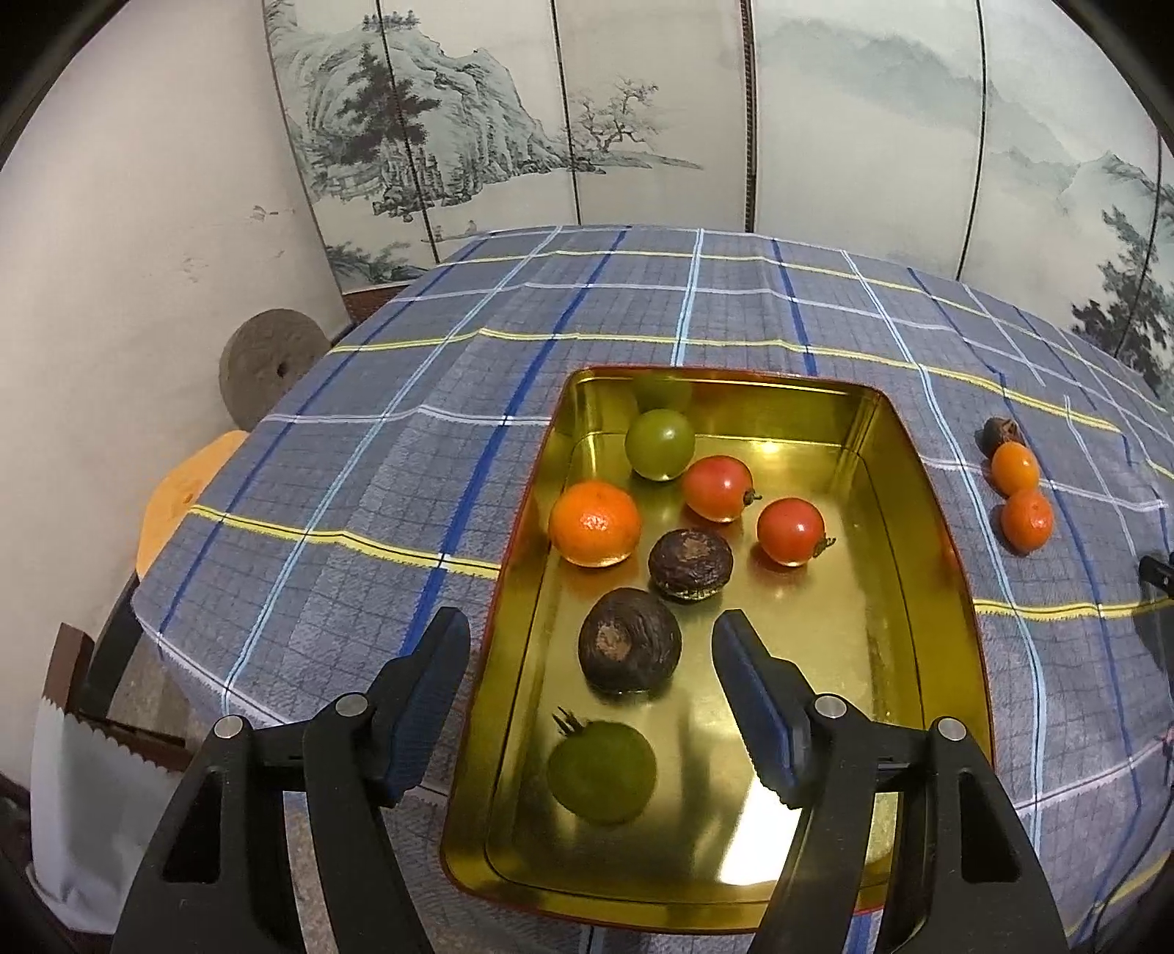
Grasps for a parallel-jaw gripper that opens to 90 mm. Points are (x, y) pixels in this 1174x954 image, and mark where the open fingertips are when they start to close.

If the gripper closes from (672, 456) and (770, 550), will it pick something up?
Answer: No

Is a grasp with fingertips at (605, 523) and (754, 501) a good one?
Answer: No

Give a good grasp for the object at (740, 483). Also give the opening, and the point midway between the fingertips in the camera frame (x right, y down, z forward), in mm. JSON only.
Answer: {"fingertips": [[671, 512], [762, 492]], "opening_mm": 50, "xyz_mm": [64, 3, 217]}

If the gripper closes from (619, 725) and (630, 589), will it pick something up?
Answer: Yes

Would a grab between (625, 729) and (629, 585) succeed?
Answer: Yes

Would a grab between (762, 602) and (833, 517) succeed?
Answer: Yes

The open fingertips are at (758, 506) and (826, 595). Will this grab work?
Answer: No

